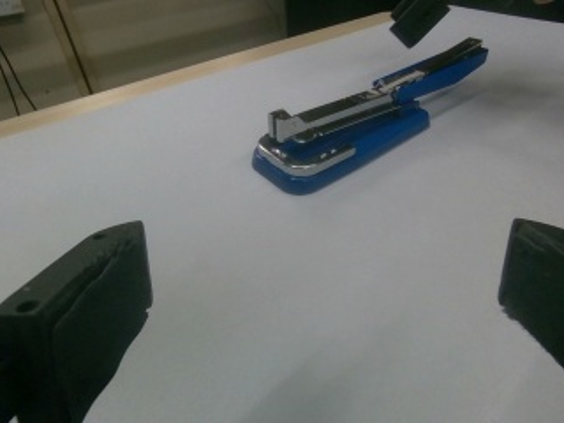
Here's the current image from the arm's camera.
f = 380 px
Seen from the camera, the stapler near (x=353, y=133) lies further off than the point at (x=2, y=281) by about 63 millimeters.
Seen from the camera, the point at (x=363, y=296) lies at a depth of 172 millimeters.
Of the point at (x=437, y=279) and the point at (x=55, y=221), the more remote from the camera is the point at (x=55, y=221).
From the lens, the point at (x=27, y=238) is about 216 millimeters away.
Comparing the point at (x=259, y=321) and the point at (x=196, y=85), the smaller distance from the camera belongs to the point at (x=259, y=321).
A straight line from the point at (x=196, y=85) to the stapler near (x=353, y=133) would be 190 millimeters long.
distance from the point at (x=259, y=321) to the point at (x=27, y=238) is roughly 147 millimeters
